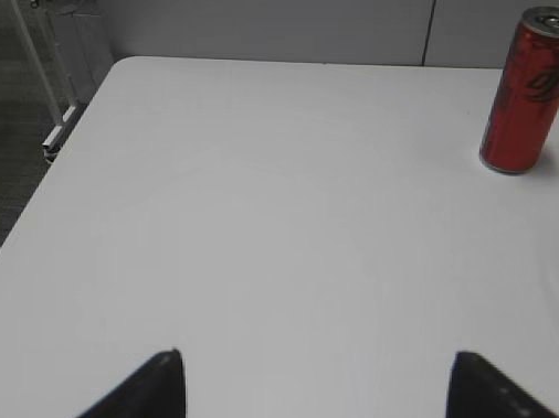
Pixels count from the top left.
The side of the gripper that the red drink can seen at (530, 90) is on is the right.
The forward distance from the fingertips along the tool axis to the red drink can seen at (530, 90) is 15.3 inches.
